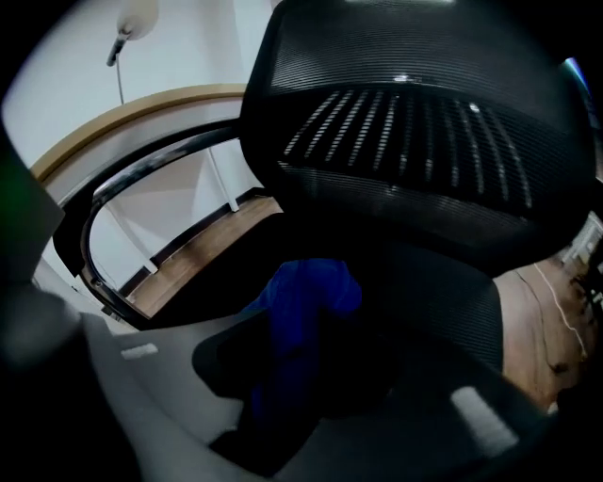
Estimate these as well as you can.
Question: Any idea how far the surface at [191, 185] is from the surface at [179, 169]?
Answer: about 16.7 centimetres

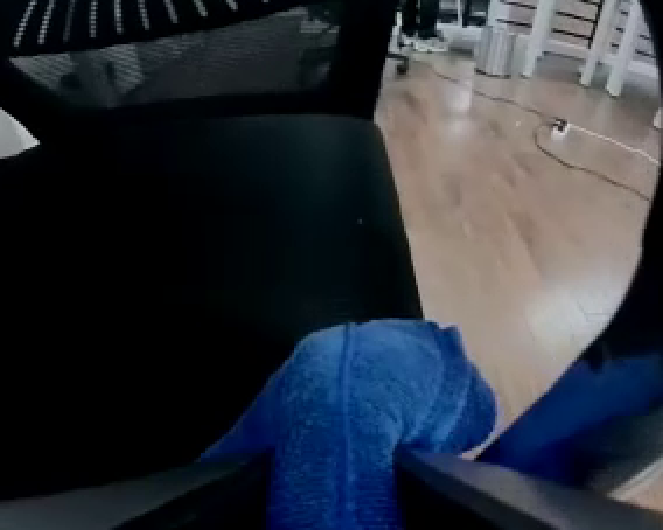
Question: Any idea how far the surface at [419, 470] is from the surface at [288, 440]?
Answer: about 3.5 centimetres

